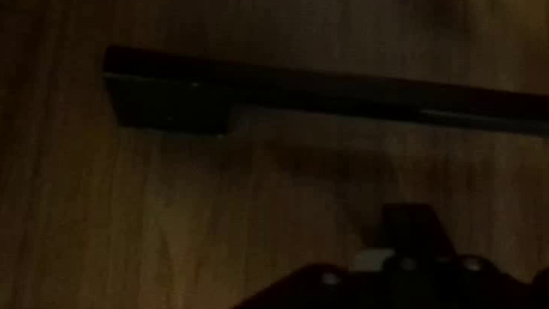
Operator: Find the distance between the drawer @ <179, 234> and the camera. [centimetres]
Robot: 17 cm
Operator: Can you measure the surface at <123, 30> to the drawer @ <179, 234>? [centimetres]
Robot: 8 cm
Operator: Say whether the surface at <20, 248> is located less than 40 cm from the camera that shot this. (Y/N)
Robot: Y
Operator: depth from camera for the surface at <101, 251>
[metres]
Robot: 0.17 m
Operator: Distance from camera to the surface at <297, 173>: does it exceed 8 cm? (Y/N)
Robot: Y
